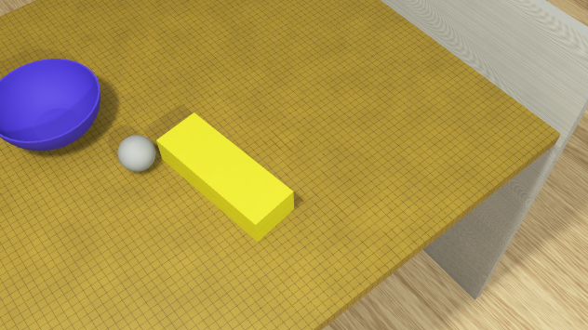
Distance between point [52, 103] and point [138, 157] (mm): 228
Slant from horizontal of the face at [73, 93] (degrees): 44
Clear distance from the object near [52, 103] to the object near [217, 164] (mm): 109
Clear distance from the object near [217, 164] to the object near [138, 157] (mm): 6
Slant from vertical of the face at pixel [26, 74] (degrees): 16
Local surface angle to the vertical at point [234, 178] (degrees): 90
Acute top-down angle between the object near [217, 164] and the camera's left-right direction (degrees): 44
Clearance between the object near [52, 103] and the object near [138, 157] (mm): 59
